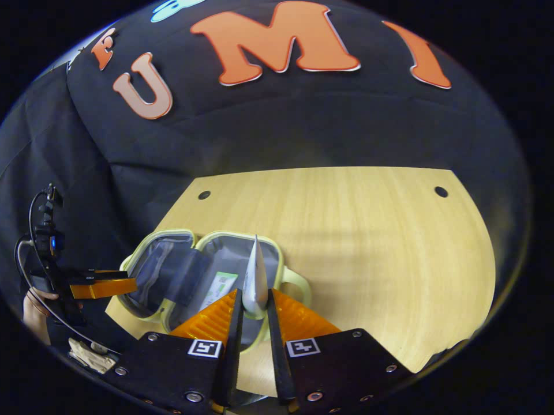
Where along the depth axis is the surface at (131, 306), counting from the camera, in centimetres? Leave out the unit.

28.1

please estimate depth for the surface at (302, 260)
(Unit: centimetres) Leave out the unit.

41.6

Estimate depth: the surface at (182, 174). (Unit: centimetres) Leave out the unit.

78.2

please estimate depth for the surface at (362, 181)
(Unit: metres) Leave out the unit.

0.580

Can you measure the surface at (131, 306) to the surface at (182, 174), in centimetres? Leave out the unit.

68.2

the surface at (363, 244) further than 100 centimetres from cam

nope

